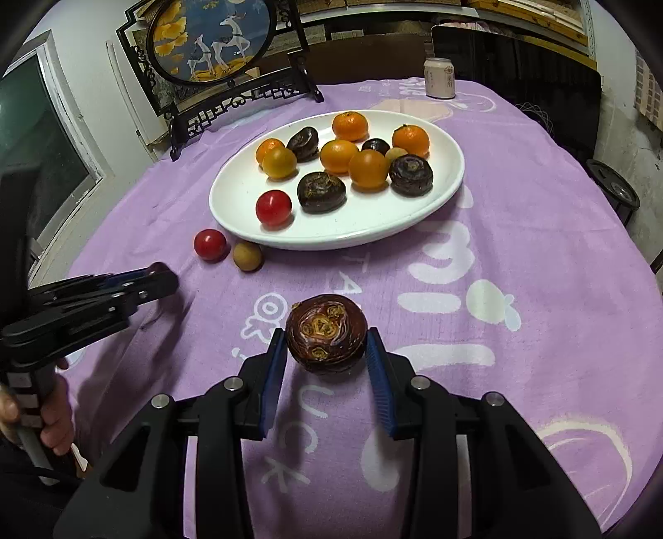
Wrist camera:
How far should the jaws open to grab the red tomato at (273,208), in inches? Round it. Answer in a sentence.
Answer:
The red tomato at (273,208) has a width of 1 in.
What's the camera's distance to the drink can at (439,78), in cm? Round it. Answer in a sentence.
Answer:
From where the picture was taken, the drink can at (439,78) is about 36 cm away.
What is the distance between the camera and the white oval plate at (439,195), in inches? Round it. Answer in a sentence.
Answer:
The camera sees the white oval plate at (439,195) at a depth of 7 in.
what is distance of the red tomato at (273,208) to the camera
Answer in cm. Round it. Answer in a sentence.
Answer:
In this image, the depth of the red tomato at (273,208) is roughly 20 cm.
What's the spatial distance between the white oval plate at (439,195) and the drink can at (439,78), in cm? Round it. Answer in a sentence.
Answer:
In the real scene, the white oval plate at (439,195) and the drink can at (439,78) are separated by 40 cm, point to point.
